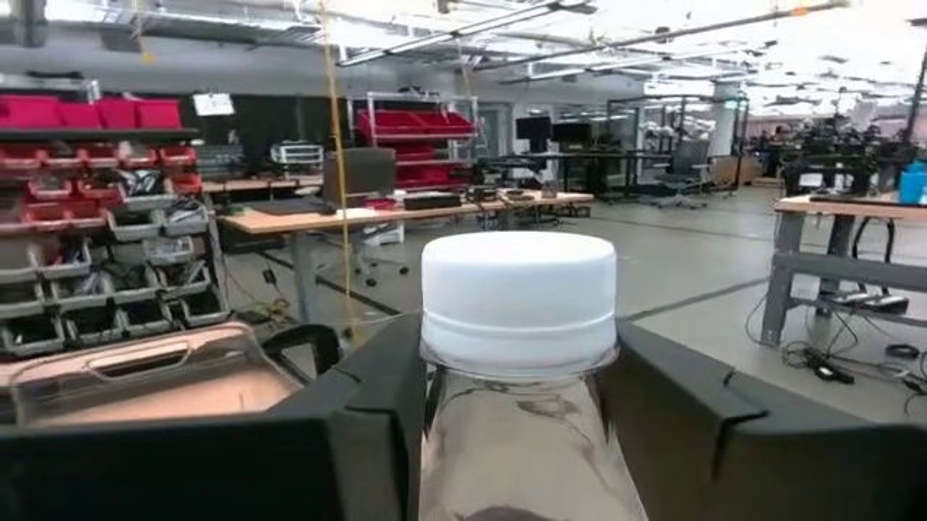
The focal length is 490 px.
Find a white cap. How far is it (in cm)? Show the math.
Location: (516, 284)
Edges: (423, 304), (614, 304)
Apparent size = 614 - 423 = 191 px
Actual size ~ 3.6 cm
Distance from the camera = focal length * actual size / apparent size = 490 * 3.6 / 191 = 9.2 cm
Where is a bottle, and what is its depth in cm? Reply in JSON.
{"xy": [523, 460], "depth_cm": 9.0}
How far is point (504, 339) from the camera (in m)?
0.087
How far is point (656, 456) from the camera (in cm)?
8.3
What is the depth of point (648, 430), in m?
0.086
